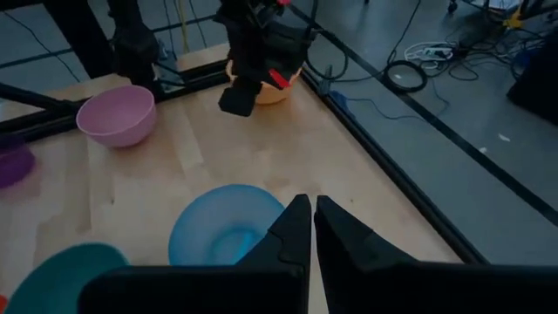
**How about the pink bowl @ (x=117, y=114), does it exceed 8 centimetres across? Yes or no?**
Yes

**Depth to the teal bowl @ (x=47, y=292), please. Give it in cm. Leave out the unit.**
37.0

**Report the depth value at the blue bowl @ (x=223, y=223). Give it in cm. Leave out the unit.**
42.7

**What distance separates the pink bowl @ (x=117, y=114) from the camera? Give it in cm. Leave out the unit.**
61.7

